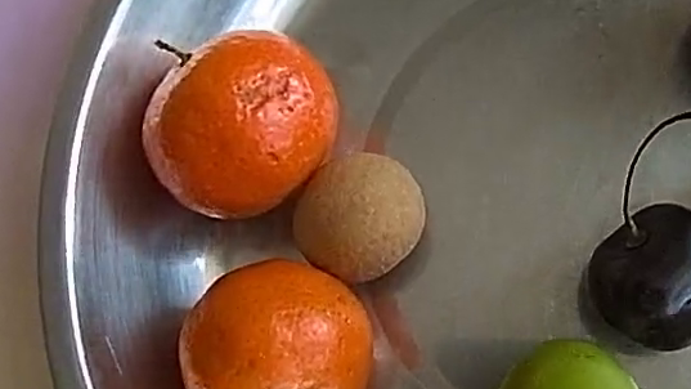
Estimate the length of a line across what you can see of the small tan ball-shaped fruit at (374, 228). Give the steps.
True span ≈ 2.4 cm
Edges: (314, 177), (408, 257)
Span in pixels = √((408 − 314)² + (257 − 177)²) = 123 px
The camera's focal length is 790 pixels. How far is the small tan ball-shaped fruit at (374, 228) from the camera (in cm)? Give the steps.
Depth = focal length × true span / span in pixels = 790 × 2.4 / 123 = 15.4 cm
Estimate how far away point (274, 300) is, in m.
0.141
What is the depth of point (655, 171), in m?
0.166
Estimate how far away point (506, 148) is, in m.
0.174
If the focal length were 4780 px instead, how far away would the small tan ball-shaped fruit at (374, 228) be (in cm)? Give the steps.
Depth = focal length × true span / span in pixels = 4780 × 2.4 / 123 = 93.3 cm
